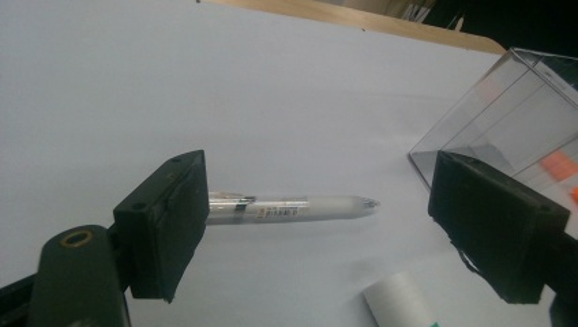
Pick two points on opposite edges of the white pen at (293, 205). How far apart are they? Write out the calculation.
Real size ≈ 1.5 cm
Edges: (293, 196), (293, 221)
Apparent size = 221 - 196 = 25 px
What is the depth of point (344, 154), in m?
0.221
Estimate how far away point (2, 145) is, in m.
0.144
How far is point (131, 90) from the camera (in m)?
0.192
